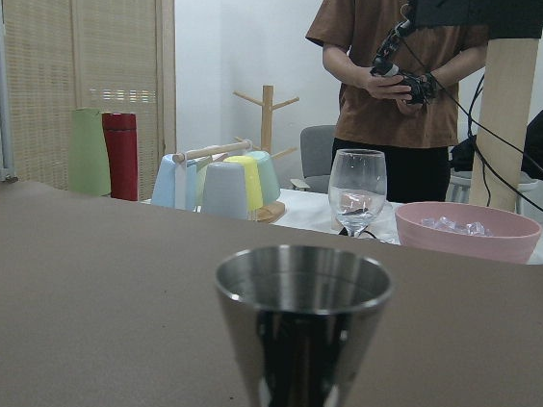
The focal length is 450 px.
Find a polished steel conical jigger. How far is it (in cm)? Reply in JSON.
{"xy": [312, 291], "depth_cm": 14.1}
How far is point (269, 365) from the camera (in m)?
0.105
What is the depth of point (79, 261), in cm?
43.3
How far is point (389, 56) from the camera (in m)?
1.180
